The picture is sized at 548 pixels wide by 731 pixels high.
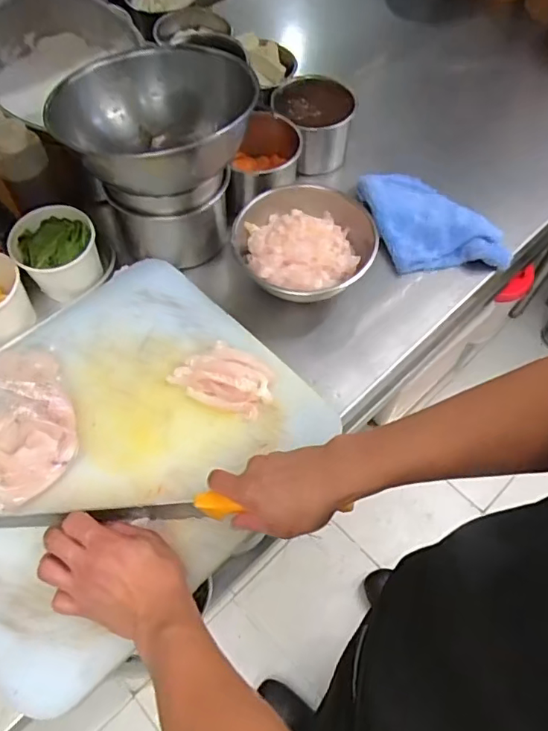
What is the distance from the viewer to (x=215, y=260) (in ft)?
2.354

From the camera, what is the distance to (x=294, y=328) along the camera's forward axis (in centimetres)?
66.4

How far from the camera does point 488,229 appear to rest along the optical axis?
700 millimetres

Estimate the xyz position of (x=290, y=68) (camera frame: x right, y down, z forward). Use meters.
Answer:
(0.025, -0.442, 0.796)

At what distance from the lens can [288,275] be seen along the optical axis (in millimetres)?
611

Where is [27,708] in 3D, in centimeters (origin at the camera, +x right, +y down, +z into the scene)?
(-20.1, 28.0, 43.8)

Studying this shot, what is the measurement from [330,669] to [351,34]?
1.477 m

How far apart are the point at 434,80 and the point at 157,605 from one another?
98.7 centimetres

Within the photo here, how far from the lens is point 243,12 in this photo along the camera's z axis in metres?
1.250

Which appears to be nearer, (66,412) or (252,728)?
(252,728)

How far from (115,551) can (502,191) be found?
1228 mm

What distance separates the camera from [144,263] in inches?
26.61

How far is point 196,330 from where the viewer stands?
0.633 m

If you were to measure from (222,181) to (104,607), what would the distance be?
46.9cm

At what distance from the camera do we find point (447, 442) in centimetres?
39.1

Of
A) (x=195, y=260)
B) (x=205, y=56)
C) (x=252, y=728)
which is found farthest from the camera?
(x=195, y=260)

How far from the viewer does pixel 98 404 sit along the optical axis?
0.577 m

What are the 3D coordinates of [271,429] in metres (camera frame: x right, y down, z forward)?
(-0.003, 0.069, 0.572)

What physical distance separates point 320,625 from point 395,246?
88.2cm

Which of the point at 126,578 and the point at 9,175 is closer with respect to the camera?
the point at 126,578

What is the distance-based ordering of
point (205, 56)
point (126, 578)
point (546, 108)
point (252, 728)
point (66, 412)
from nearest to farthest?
point (252, 728), point (126, 578), point (66, 412), point (205, 56), point (546, 108)

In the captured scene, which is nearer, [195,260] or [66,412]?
[66,412]

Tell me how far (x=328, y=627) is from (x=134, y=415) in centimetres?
85.4
